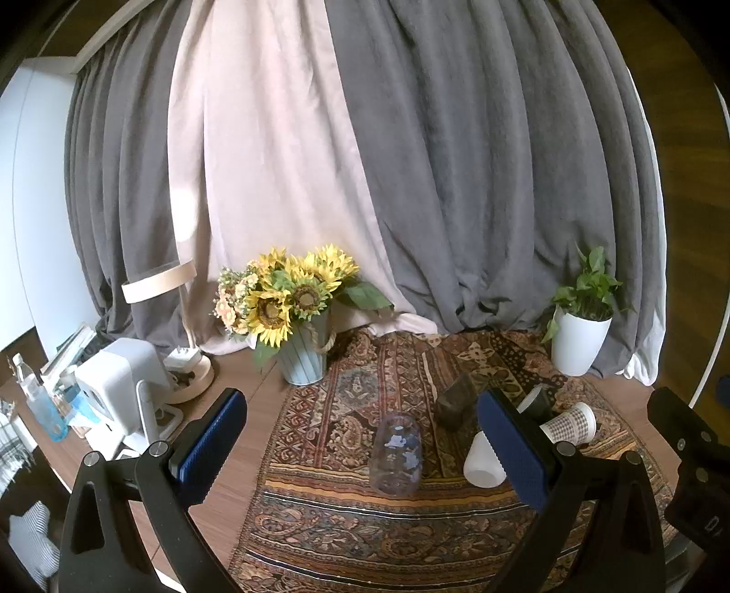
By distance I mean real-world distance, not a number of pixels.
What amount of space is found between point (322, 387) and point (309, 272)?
0.802ft

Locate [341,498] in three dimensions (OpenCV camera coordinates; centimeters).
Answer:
(-2.8, 26.5, 32.8)

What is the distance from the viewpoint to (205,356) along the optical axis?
647 millimetres

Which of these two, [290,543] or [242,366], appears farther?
[242,366]

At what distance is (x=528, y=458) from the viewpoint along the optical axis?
0.211 feet

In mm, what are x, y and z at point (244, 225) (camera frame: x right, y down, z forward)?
(-264, -190, 575)

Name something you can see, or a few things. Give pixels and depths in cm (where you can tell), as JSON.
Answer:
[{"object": "white cup", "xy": [483, 462], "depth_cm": 30.2}, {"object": "pale blue pot", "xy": [303, 360], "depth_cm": 54.9}, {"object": "white appliance", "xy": [122, 383]}, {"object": "patterned cloth", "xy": [346, 515], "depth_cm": 30.2}, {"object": "clear plastic cup", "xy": [395, 454]}]

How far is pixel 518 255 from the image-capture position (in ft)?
1.622

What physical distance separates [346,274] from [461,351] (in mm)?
341

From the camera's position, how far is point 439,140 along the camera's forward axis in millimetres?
458

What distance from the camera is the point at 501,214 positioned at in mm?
494

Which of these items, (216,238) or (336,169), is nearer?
(336,169)

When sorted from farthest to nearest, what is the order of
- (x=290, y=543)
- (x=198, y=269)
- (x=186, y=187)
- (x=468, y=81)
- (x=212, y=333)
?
1. (x=212, y=333)
2. (x=198, y=269)
3. (x=186, y=187)
4. (x=468, y=81)
5. (x=290, y=543)

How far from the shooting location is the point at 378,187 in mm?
572

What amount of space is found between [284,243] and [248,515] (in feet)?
1.757

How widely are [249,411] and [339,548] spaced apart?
334mm

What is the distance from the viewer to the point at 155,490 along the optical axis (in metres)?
0.046

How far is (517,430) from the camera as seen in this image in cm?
7.4
